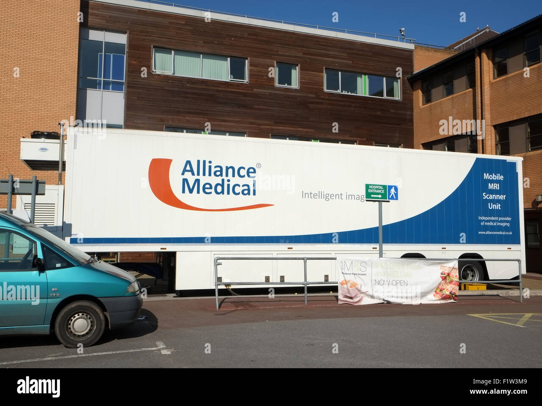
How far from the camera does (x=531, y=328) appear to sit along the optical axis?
920 centimetres

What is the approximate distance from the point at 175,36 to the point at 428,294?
1651 centimetres

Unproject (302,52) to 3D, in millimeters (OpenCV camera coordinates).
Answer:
(1595, -7540, 24622)

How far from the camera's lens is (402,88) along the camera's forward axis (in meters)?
27.1

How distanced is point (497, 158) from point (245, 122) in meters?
11.8

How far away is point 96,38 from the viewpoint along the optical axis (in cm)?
2155

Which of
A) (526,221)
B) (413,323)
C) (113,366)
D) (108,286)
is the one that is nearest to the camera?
(113,366)

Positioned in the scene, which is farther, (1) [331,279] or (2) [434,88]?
(2) [434,88]

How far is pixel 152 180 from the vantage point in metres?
12.2

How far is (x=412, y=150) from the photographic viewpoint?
14.2 metres

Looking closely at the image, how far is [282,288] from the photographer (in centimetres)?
1446

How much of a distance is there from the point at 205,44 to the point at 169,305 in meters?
15.0

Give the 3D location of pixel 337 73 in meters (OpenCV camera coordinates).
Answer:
(3.43, -6.71, 25.41)

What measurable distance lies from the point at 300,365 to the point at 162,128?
17.6 meters

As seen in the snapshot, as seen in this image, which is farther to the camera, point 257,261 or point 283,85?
point 283,85

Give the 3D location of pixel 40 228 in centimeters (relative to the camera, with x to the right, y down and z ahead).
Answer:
(-368, 41, 788)

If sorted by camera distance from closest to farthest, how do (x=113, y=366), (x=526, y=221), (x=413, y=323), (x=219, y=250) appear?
(x=113, y=366) < (x=413, y=323) < (x=219, y=250) < (x=526, y=221)

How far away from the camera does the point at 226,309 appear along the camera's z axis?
36.5 feet

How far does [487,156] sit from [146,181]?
10260 mm

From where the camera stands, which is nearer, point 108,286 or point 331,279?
point 108,286

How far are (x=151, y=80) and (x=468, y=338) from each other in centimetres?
1807

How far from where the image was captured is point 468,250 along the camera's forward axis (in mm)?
14589

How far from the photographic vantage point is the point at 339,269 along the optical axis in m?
11.6
